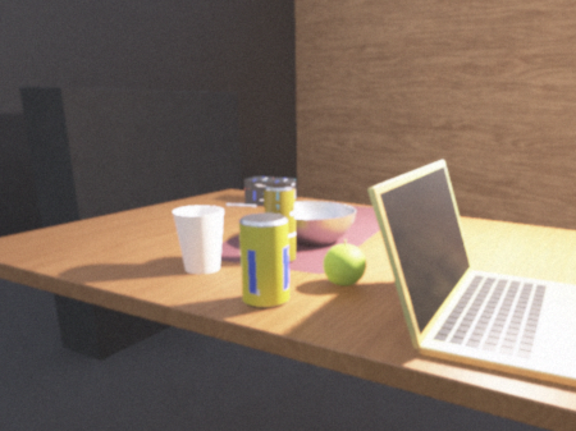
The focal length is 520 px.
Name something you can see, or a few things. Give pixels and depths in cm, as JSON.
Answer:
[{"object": "cup", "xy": [200, 237], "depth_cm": 85.0}, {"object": "bowl", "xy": [321, 228], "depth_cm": 96.7}, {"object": "laptop", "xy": [484, 303], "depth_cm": 68.3}, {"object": "can", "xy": [264, 260], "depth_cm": 70.0}]

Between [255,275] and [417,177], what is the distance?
0.839 feet

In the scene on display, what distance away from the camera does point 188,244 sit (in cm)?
85.7

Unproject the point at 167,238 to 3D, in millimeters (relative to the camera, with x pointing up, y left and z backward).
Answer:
(-49, 241, -1095)

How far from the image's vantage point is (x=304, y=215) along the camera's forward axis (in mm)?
1122

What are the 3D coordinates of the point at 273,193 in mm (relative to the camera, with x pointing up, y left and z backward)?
(35, 23, -883)

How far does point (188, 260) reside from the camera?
868 millimetres

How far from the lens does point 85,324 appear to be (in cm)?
203.7

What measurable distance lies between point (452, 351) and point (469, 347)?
0.02 meters

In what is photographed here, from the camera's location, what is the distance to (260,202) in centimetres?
140.4

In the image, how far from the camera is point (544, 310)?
655mm

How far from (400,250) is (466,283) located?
0.24 m

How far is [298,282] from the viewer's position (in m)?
0.82

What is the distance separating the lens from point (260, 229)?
0.69 meters

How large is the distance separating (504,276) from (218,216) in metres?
0.47
